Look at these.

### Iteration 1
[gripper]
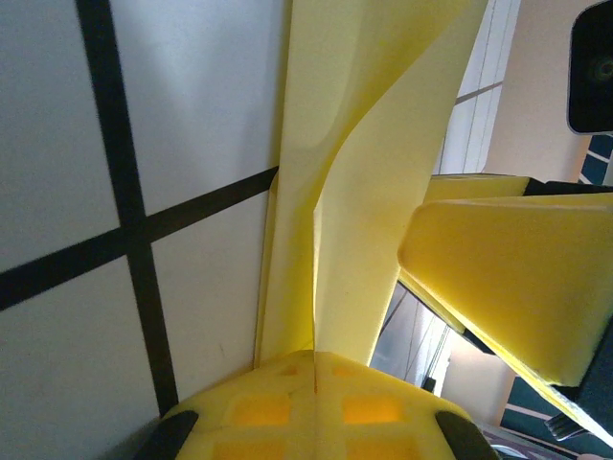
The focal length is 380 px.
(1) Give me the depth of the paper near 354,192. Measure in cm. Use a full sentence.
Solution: Seen from the camera, the paper near 354,192 lies at a depth of 9.2 cm.
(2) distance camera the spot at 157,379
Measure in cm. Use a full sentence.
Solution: The distance from the camera to the spot at 157,379 is 6.2 cm.
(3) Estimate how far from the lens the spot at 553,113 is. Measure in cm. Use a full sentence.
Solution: From where the picture was taken, the spot at 553,113 is about 47.8 cm away.

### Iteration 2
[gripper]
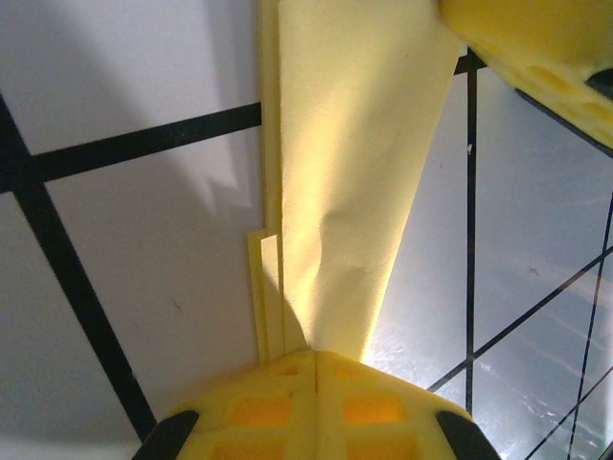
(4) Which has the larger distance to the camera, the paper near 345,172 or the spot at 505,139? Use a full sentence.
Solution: For the paper near 345,172 versus the spot at 505,139, the deeper object is the spot at 505,139.

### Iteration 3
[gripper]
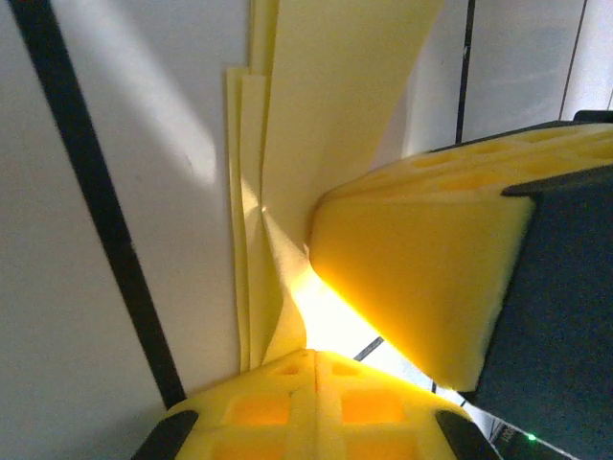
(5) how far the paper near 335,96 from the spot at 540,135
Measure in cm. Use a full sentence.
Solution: As the crow flies, the paper near 335,96 to the spot at 540,135 is 4.8 cm.
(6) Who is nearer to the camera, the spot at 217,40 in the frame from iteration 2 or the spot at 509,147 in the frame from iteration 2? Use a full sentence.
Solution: In the depth comparison of the spot at 217,40 in the frame from iteration 2 and the spot at 509,147 in the frame from iteration 2, the closer one is the spot at 217,40 in the frame from iteration 2.

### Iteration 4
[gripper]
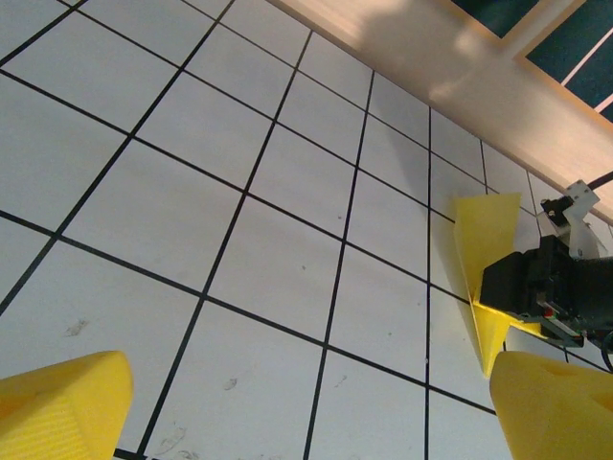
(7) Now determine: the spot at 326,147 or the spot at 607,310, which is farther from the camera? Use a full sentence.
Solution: Checking the spot at 326,147 against the spot at 607,310, the farther from the camera turns out to be the spot at 326,147.
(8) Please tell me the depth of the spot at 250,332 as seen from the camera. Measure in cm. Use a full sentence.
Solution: The spot at 250,332 sits 26.6 cm from the camera.
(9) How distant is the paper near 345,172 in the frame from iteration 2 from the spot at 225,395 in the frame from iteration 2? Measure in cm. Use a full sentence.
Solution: The spot at 225,395 in the frame from iteration 2 and the paper near 345,172 in the frame from iteration 2 sit about 5.1 cm from each other.

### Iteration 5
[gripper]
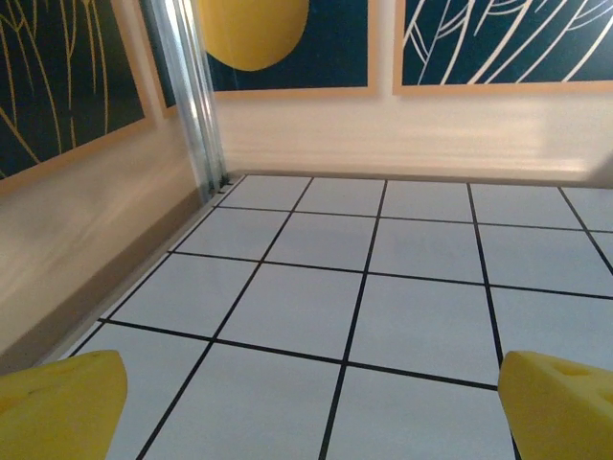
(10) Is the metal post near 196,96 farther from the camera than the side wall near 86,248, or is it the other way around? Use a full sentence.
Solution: Between the metal post near 196,96 and the side wall near 86,248, the one lying at greater depth is the metal post.
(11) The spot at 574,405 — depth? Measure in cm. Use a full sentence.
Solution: The distance between the lens and the spot at 574,405 is 7.0 cm.
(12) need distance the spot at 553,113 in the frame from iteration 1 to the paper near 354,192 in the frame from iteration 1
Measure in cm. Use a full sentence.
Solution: Measured in 3D, the distance from the spot at 553,113 in the frame from iteration 1 to the paper near 354,192 in the frame from iteration 1 is 51.1 cm.
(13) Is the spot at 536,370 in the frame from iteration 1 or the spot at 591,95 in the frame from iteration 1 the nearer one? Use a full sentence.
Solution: Of the spot at 536,370 in the frame from iteration 1 and the spot at 591,95 in the frame from iteration 1, the one in front from the camera's view is the spot at 536,370 in the frame from iteration 1.
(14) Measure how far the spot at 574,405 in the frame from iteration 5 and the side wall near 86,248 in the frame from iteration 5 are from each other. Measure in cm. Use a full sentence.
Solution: The straight-line distance between the spot at 574,405 in the frame from iteration 5 and the side wall near 86,248 in the frame from iteration 5 is 41.6 cm.
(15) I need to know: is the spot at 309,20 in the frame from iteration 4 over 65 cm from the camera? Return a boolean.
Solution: false
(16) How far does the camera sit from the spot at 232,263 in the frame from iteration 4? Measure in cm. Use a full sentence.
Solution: From where the picture was taken, the spot at 232,263 in the frame from iteration 4 is about 28.5 cm away.
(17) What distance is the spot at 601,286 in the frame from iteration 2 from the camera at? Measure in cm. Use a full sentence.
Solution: The distance from the camera to the spot at 601,286 in the frame from iteration 2 is 18.9 cm.
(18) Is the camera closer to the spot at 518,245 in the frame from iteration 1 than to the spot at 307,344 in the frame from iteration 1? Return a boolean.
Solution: true
